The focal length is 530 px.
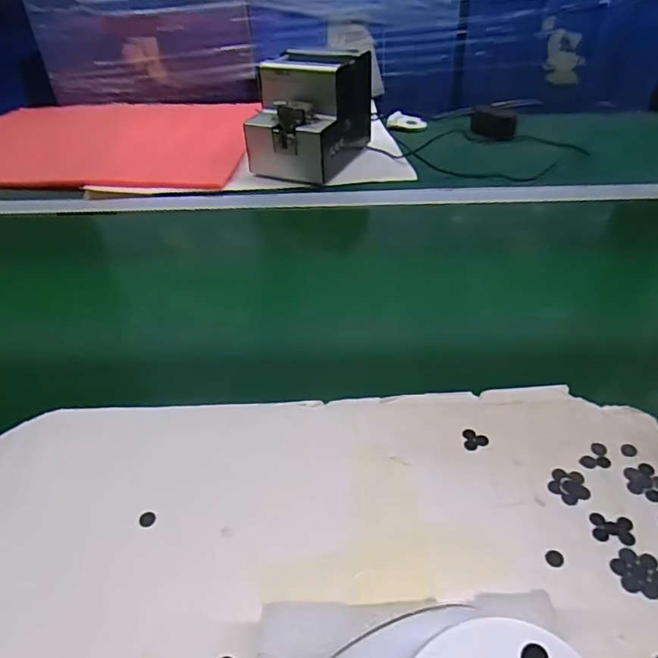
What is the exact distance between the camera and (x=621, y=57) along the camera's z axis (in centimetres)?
107.7

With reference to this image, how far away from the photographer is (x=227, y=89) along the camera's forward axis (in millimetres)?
1100

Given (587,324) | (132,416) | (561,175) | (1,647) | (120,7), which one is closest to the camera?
(1,647)

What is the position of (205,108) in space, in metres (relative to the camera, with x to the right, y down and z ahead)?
(-0.246, -0.436, 1.055)

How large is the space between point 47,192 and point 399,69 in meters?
0.709

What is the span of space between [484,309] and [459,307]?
7.1 cm

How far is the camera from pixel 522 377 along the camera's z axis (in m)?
1.594

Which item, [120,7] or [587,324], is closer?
[120,7]

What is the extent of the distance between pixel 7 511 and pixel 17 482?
0.070ft

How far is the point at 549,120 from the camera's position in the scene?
1118 mm

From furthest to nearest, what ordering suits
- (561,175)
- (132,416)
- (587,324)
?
(587,324)
(561,175)
(132,416)

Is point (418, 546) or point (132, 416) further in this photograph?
point (132, 416)

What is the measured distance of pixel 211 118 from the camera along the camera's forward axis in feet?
3.373

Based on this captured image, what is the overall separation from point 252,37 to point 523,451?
978 mm

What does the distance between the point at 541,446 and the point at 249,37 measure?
0.980 metres

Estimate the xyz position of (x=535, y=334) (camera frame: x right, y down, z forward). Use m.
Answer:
(0.603, 0.017, 1.555)

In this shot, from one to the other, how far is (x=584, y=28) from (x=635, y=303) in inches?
27.57

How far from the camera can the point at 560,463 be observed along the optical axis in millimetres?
377

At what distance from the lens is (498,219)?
4.732 ft

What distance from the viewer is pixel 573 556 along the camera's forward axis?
1.063 ft

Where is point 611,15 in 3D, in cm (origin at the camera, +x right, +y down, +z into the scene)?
(54.3, -60.3, 102.5)

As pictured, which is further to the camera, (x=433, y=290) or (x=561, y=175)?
(x=433, y=290)

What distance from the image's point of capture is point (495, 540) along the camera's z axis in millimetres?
328
